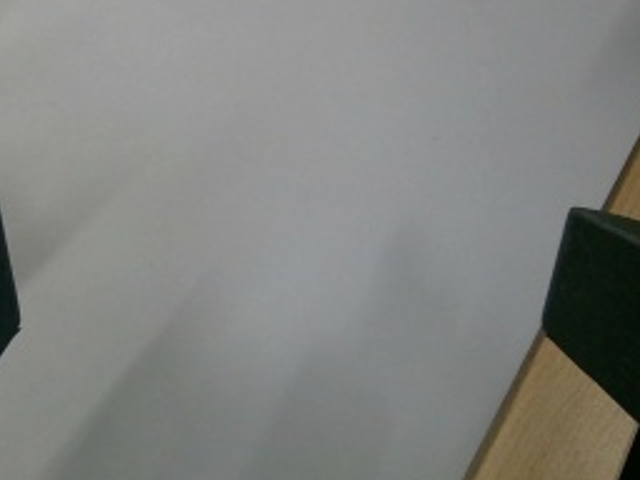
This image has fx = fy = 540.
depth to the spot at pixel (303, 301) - 0.141 m
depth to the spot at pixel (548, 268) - 0.155 m
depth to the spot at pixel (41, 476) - 0.112 m
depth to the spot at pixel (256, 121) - 0.171 m
